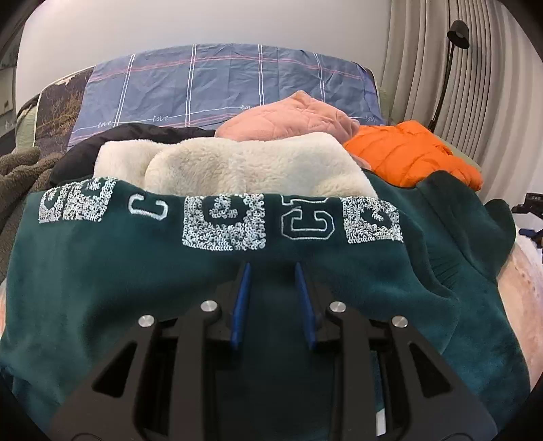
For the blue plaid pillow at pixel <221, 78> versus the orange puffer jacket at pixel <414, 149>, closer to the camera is the orange puffer jacket.
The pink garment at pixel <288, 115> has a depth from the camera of 9 inches.
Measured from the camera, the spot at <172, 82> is 26 inches away.
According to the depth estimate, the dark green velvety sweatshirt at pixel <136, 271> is 4 inches from the camera.
